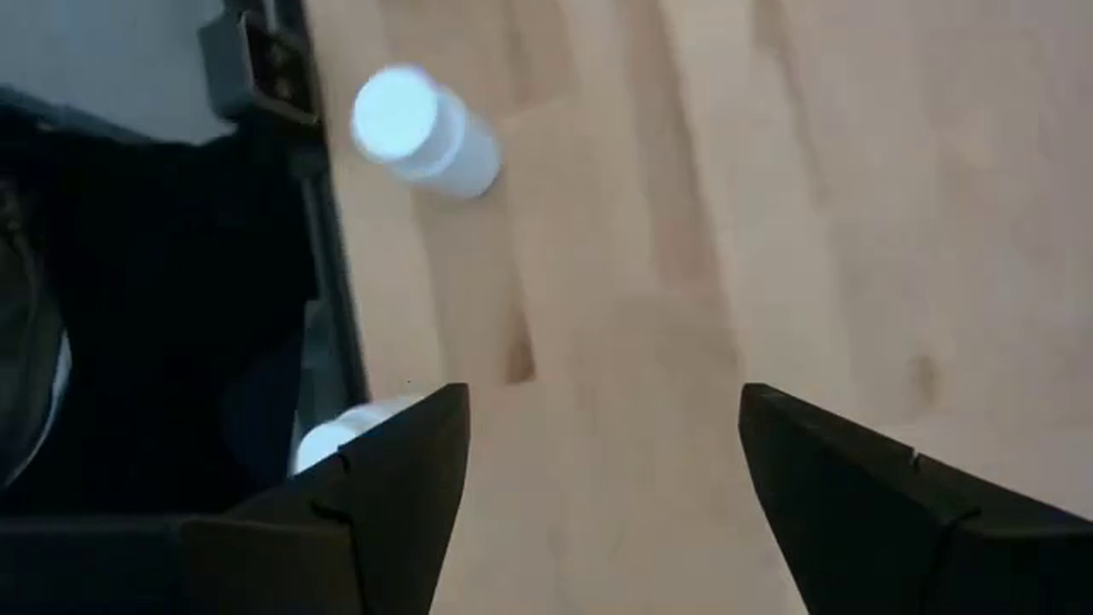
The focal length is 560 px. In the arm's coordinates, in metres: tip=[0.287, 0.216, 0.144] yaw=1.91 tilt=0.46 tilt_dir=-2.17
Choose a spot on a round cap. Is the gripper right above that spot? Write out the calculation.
Round cap: at (397, 108)
Spot straight below the gripper: (662, 352)
Offset right in the picture ~ -0.089 m
Offset up in the picture ~ 0.093 m
Picture right, in the arm's axes = (cos(yaw), sin(yaw)) = (cos(1.91), sin(1.91)) = (-0.333, 0.943)
Picture up, in the arm's axes = (-sin(yaw), cos(yaw)) = (-0.943, -0.333)
Move = offset right * picture right + offset up * picture up = -0.089 * (-0.333, 0.943) + 0.093 * (-0.943, -0.333) = (-0.058, -0.115) m
Target = tip + move = (0.287, 0.216) + (-0.058, -0.115) = (0.229, 0.101) m
Distance to move = sqrt((-0.058)**2 + (-0.115)**2) = 0.129 m
Lined up (within 0.02 m)? 0.129 >= 0.02, so no
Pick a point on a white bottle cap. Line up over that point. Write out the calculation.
White bottle cap: at (419, 134)
Spot straight below the gripper: (662, 352)
Offset right in the picture ~ -0.081 m
Offset up in the picture ~ 0.083 m
Picture right, in the arm's axes = (cos(yaw), sin(yaw)) = (cos(1.91), sin(1.91)) = (-0.333, 0.943)
Picture up, in the arm's axes = (-sin(yaw), cos(yaw)) = (-0.943, -0.333)
Move = offset right * picture right + offset up * picture up = -0.081 * (-0.333, 0.943) + 0.083 * (-0.943, -0.333) = (-0.051, -0.104) m
Target = tip + move = (0.287, 0.216) + (-0.051, -0.104) = (0.236, 0.112) m
Distance to move = sqrt((-0.051)**2 + (-0.104)**2) = 0.116 m
Lined up before moving (within 0.02 m)? 0.116 >= 0.02, so no
